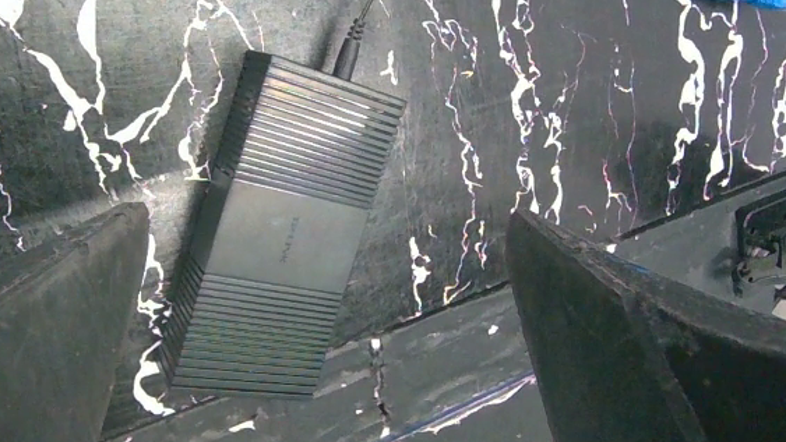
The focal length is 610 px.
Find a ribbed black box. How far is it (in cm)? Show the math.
Position in the image: (260, 280)
Edges: (225, 393), (326, 76)
Apparent span = √((326 − 225)² + (393 − 76)²) = 333 px
Physical span ≈ 13.6 cm
Depth = focal length × physical span / apparent span = 610 × 13.6 / 333 = 24.9 cm
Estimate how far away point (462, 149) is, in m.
0.311
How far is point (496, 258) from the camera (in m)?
0.335
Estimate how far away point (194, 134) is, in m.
0.249
